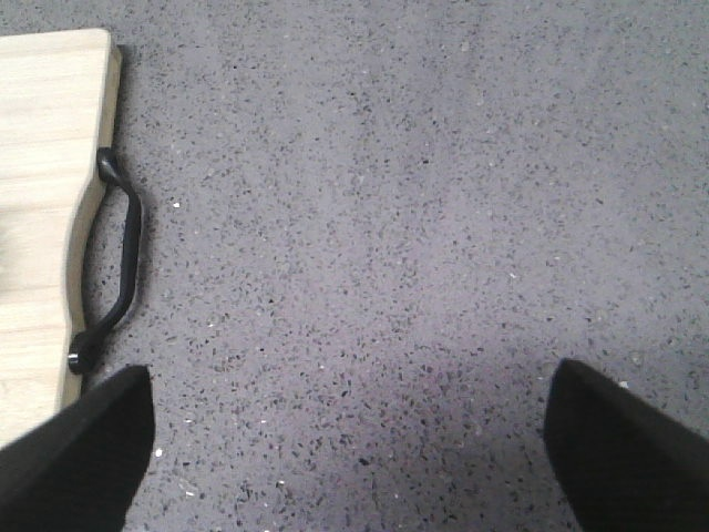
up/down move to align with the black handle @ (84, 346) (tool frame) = 0.047 meters down.
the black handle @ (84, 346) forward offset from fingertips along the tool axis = 0.107 meters.
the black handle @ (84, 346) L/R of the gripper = Left.
